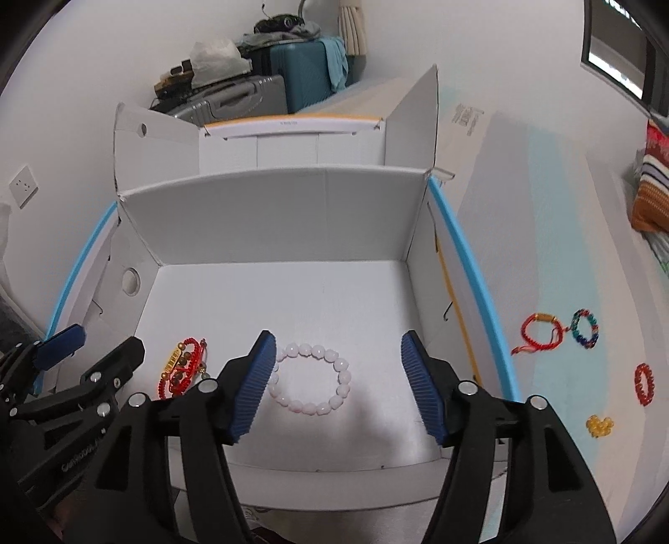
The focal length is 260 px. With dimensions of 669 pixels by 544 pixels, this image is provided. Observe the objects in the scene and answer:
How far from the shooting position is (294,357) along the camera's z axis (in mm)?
228

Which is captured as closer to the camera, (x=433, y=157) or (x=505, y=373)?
(x=505, y=373)

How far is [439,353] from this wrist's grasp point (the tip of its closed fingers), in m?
0.110

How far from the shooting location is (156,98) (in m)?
0.507

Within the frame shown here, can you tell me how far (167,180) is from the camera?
30.1 cm

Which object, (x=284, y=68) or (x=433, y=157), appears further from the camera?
(x=284, y=68)

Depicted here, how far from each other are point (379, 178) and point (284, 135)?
0.274 m

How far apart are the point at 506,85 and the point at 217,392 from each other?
1259mm

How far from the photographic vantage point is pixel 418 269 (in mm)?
255

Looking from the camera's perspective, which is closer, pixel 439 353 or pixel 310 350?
pixel 439 353

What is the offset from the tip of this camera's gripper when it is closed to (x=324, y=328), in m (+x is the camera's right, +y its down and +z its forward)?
(-0.018, 0.018, 0.119)

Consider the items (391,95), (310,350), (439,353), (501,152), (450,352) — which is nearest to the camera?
(450,352)

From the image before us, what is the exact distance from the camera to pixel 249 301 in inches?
10.43

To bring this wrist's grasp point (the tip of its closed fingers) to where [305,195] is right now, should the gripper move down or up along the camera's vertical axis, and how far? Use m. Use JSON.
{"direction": "up", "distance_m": 0.108}

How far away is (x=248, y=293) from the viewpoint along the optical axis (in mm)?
271

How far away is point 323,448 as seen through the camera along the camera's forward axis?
178 mm

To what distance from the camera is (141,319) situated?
0.242 m

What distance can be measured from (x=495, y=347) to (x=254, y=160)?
44.7cm

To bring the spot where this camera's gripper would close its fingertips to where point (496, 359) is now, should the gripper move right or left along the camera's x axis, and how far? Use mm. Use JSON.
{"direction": "right", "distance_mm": 83}

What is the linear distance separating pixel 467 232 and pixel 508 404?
0.325 meters

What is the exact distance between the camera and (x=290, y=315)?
0.256m

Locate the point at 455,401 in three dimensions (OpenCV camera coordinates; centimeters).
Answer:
(3.6, 4.1, 6.8)

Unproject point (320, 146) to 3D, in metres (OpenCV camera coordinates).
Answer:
(-0.036, -0.220, 0.410)

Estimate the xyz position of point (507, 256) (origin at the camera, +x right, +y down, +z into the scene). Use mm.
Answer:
(239, -24, 316)

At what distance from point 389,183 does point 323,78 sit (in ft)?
2.998

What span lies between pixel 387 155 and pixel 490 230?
8.23 inches

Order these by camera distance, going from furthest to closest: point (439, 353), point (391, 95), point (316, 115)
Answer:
point (391, 95) > point (316, 115) > point (439, 353)
